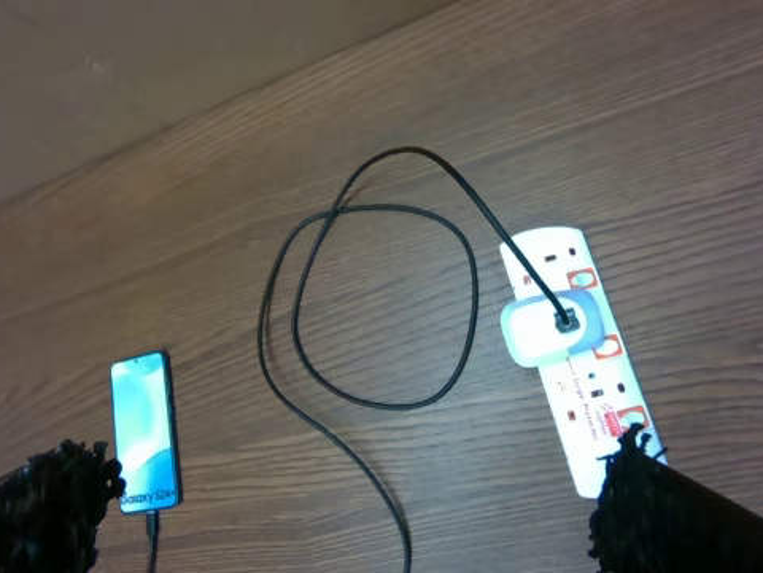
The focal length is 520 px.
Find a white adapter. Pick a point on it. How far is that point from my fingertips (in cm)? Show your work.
Where the fingertips would meet: at (356, 473), depth ≈ 9.5 cm
White adapter: at (579, 358), depth ≈ 38.9 cm
Forward = object depth - fingertip depth = 38.9 - 9.5 = 29.4 cm
Right of the fingertips ≈ 16.8 cm
Down from the fingertips ≈ 2.2 cm
Straight-line distance = sqrt(forward^2 + right^2 + down^2) = sqrt(29.4^2 + 16.8^2 + 2.2^2) = 33.9 cm
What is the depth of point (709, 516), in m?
0.07
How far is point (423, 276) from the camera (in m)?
0.47
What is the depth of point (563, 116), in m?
0.45
